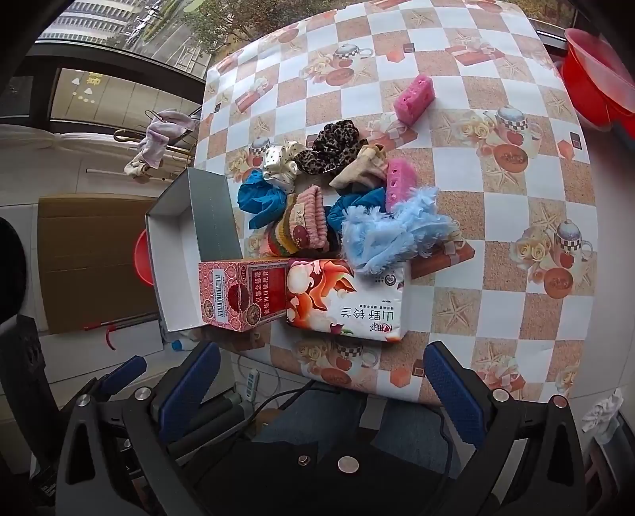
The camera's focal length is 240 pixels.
Is it the case that point (x=409, y=393) lies farther from the camera than point (x=233, y=302)? Answer in JSON. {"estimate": true}
Distance of point (x=172, y=219) from the lens? [cm] Roughly is fine. Answer in JSON. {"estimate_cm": 52}
If I'm looking through this camera, how far away is point (x=285, y=220)? [cm] Roughly is fine. Answer in JSON. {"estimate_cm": 33}
Estimate the camera's range to point (x=474, y=163). [cm] Roughly is fine. Answer in JSON. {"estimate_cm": 25}
What is the distance between point (x=409, y=393) and point (x=172, y=219), measured point to point? [cm] Roughly is fine. Answer in JSON. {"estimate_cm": 63}
Let me know the depth of point (x=185, y=197). [cm] Roughly is fine. Answer in JSON. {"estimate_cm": 47}
